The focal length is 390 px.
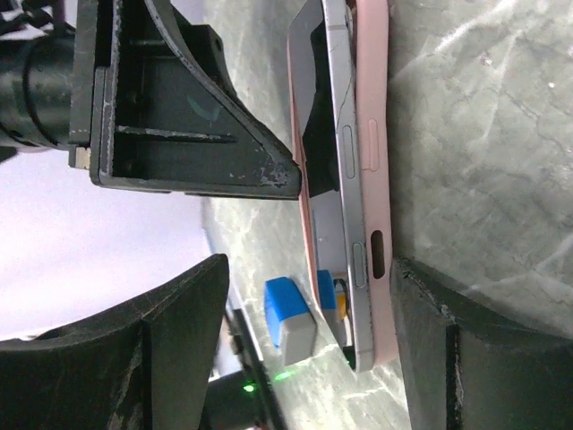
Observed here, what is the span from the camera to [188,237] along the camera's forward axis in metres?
0.68

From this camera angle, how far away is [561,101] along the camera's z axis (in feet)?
0.27

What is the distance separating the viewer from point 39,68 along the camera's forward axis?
0.19 meters

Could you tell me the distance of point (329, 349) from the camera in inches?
9.73

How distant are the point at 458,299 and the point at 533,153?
41mm

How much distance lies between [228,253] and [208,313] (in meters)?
0.39

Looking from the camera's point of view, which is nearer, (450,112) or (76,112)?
(450,112)

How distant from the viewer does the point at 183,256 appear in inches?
27.84

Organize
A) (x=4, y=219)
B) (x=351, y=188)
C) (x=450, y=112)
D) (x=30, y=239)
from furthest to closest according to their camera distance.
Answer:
(x=30, y=239)
(x=4, y=219)
(x=351, y=188)
(x=450, y=112)

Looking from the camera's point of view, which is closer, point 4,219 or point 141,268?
point 4,219

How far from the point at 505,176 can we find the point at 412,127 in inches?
1.63

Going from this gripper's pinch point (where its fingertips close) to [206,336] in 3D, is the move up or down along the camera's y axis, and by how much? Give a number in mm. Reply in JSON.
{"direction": "down", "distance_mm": 19}

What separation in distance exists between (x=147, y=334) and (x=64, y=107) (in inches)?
5.95

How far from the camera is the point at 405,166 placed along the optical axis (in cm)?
14.0

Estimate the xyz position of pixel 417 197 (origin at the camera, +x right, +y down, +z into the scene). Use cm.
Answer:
(4.8, -0.6, 13.7)

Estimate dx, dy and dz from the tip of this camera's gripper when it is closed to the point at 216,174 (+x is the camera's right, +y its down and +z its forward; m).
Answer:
(-0.040, -0.036, 0.029)

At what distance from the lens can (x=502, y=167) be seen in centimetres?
10.0

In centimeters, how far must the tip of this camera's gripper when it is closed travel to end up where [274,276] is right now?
18.9

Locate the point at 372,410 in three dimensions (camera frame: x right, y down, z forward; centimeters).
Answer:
(4.6, 10.4, 20.3)

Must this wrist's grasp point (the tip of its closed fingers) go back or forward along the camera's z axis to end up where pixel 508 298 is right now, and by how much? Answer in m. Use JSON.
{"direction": "back", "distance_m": 0.043}

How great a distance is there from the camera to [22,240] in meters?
0.57

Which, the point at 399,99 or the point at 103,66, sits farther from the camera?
the point at 103,66

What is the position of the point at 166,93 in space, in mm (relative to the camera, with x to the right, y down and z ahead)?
(-54, -55, 181)

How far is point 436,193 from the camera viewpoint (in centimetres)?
12.7

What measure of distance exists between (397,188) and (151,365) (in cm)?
10.4

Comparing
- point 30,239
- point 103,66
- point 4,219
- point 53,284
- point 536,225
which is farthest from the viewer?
point 53,284

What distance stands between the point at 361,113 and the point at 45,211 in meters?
0.54
